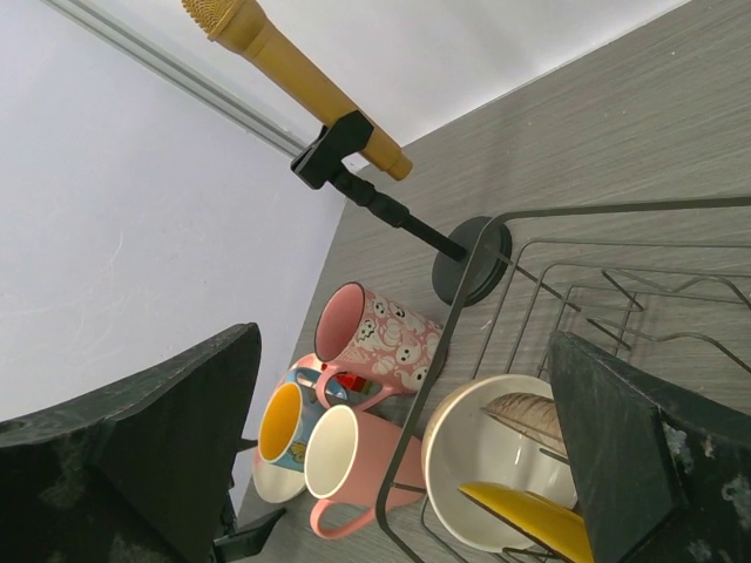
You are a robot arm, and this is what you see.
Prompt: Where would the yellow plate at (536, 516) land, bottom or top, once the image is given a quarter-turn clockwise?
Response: bottom

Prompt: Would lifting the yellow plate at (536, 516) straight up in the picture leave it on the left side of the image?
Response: no

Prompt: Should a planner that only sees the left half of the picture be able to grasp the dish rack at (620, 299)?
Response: no

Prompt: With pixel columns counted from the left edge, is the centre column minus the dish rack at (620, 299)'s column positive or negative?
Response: negative

